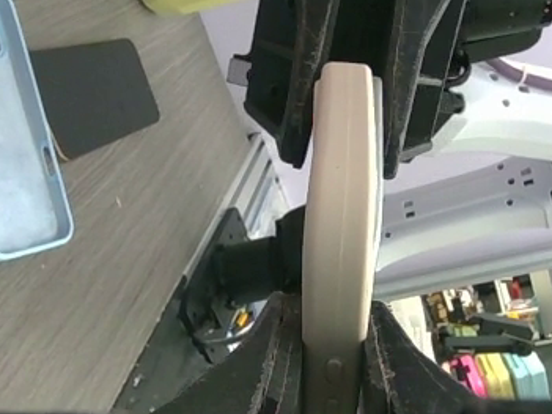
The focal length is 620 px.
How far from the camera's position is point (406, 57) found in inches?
6.48

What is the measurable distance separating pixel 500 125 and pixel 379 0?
0.677 ft

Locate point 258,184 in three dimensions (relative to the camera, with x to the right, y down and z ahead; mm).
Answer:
(-21, -29, 836)

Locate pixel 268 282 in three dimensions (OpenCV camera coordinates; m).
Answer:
(-0.007, 0.074, 0.604)

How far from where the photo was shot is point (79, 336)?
41.4 centimetres

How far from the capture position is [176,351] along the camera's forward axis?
52.5cm

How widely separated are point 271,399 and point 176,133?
56.6cm

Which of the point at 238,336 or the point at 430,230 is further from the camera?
the point at 238,336

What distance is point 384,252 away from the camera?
550 mm

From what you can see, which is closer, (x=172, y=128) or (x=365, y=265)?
(x=365, y=265)

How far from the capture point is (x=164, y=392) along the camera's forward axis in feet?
1.610

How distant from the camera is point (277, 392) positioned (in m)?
0.085

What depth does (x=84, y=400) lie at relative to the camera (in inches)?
15.85

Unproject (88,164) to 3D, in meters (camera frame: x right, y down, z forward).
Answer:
(-0.137, -0.031, 0.475)

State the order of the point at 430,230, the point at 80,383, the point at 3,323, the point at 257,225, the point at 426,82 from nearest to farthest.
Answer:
the point at 426,82 < the point at 3,323 < the point at 80,383 < the point at 430,230 < the point at 257,225

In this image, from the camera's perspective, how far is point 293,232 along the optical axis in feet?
1.924

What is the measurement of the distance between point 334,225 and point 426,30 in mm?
92

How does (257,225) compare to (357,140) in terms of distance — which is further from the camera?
(257,225)

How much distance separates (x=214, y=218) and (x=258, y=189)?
0.171m

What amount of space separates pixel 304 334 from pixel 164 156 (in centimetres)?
50.5

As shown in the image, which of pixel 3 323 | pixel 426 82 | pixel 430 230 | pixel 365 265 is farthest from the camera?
pixel 430 230

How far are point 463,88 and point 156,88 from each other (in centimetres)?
34.2

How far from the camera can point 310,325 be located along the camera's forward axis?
10.6 cm
